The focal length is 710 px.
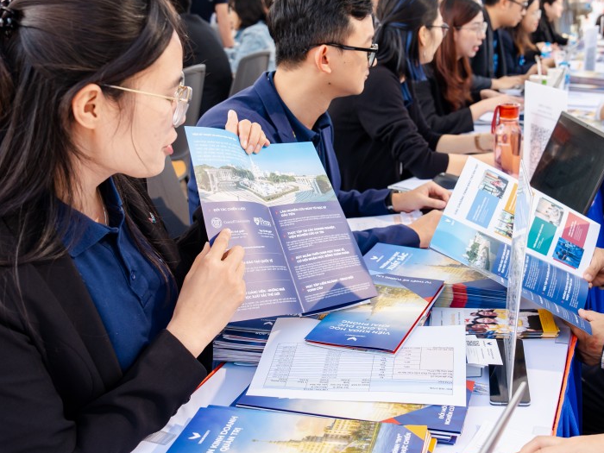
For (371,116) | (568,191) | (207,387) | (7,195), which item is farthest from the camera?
(371,116)

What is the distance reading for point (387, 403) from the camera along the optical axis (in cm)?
117

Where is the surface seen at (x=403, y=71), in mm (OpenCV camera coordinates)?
(462, -708, 3206)

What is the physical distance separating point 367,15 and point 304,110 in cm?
34

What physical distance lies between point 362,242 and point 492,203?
15.9 inches

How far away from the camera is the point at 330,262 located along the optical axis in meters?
1.48

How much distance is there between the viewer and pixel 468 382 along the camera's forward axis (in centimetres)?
124

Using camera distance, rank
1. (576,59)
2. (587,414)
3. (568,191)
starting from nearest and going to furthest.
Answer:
(587,414) → (568,191) → (576,59)

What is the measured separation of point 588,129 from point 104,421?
1.75 m

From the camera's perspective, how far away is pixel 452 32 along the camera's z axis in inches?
150

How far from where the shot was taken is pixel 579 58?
6504mm

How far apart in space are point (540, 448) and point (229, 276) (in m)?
0.57

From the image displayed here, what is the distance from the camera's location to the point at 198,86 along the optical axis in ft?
13.4

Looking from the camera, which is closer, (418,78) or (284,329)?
(284,329)

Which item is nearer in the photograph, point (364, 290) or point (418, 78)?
point (364, 290)

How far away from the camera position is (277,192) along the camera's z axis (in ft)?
4.89

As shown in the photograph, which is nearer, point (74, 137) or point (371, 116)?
point (74, 137)

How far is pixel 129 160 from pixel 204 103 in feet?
12.5

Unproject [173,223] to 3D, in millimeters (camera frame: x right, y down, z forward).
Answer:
(-417, -12, 2418)

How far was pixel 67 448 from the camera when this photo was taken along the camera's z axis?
106 cm

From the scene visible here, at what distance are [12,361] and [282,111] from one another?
129cm

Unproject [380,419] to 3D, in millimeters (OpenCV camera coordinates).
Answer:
(126, 307, 1128)

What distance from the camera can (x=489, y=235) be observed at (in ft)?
5.09
